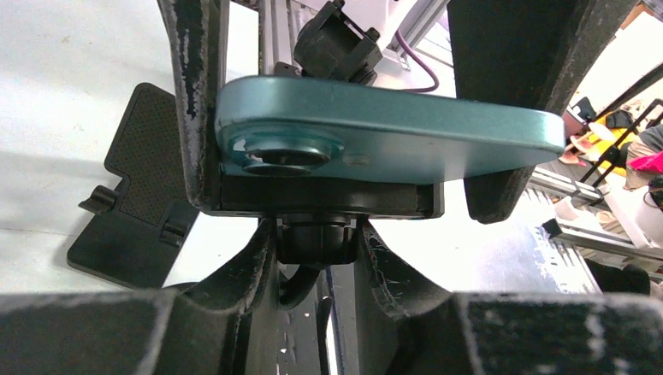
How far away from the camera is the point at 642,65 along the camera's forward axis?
10.228ft

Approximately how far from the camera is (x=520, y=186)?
0.316 feet

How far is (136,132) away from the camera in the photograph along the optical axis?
24.5cm

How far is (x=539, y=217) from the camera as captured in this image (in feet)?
2.16

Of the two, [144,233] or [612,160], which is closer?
[144,233]

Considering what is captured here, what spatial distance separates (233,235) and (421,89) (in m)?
0.50

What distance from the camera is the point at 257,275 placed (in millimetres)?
86

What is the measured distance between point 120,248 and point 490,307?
304 millimetres

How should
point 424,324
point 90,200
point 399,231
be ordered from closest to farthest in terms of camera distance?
point 424,324 → point 90,200 → point 399,231

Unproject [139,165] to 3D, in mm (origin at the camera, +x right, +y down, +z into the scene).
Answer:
(-132, -15, 250)

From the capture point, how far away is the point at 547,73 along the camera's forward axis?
0.277 ft

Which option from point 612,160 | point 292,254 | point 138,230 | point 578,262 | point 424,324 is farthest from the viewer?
point 612,160

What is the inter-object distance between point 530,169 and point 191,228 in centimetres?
26.8

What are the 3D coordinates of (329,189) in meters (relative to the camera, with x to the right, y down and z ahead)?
(0.000, 0.000, 0.102)

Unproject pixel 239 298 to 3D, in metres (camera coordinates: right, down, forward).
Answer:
(-0.018, 0.021, 0.071)

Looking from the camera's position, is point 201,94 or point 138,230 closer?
point 201,94

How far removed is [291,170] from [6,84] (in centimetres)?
37.3

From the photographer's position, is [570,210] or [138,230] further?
[570,210]

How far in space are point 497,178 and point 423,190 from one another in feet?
0.07

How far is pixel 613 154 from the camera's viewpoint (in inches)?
110.97

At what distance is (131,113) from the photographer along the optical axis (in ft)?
0.80

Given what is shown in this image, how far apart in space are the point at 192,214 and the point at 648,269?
3.191 ft

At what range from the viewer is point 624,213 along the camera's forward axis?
772 millimetres
